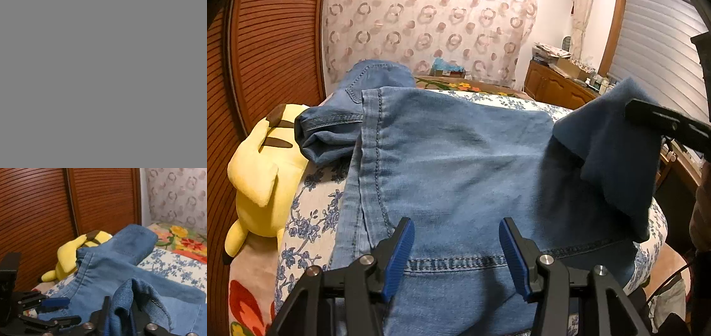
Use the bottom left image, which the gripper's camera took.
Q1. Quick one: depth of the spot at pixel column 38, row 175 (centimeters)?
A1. 64.7 cm

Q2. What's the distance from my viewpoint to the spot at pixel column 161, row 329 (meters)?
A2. 0.063 m

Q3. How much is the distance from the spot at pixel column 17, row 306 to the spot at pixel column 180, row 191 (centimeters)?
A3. 218.1 cm

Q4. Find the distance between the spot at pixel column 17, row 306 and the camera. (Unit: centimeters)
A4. 18.5 cm

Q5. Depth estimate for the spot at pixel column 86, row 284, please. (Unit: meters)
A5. 0.306 m

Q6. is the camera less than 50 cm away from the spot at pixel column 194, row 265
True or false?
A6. true

